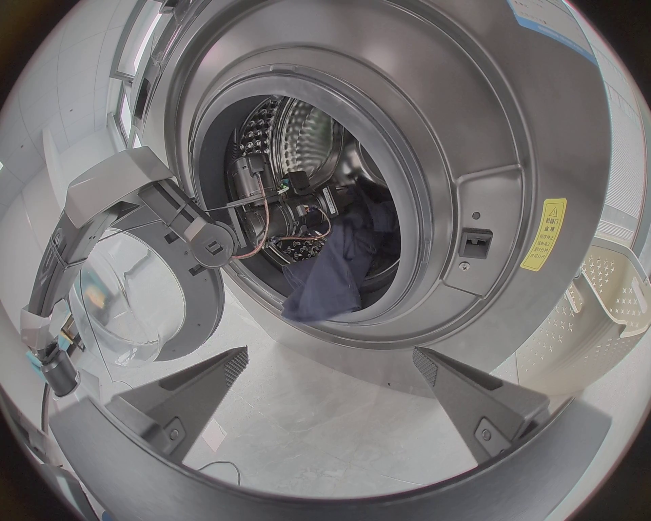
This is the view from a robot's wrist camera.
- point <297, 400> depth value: 16.9 inches
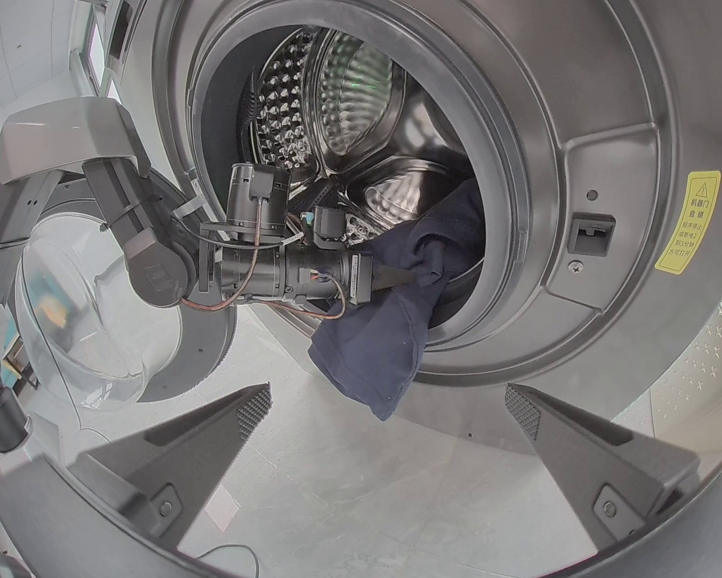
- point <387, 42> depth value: 3.1 inches
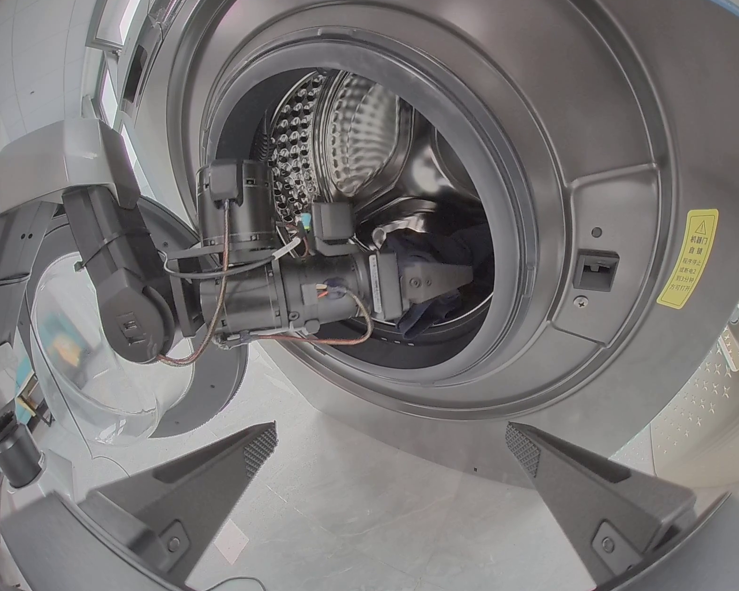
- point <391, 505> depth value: 15.1 inches
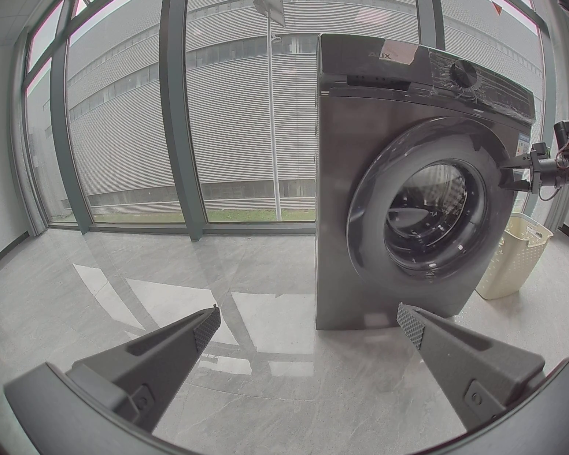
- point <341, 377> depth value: 19.1 inches
